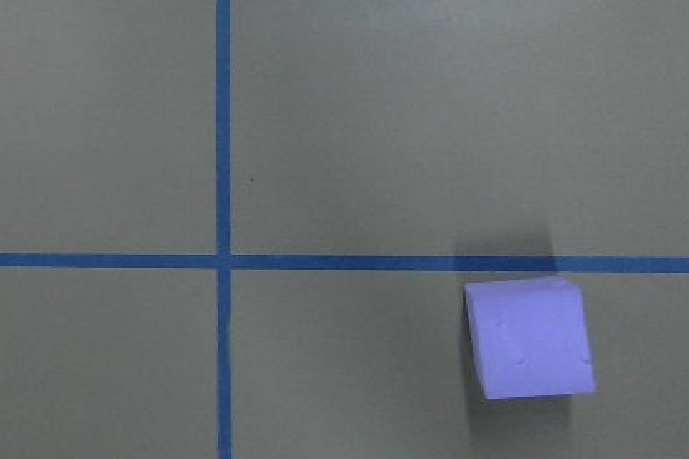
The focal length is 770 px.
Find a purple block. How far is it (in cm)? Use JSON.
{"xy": [528, 324], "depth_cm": 46.7}
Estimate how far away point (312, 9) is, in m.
0.557
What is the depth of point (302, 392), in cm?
54.6
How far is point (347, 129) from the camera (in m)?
0.549
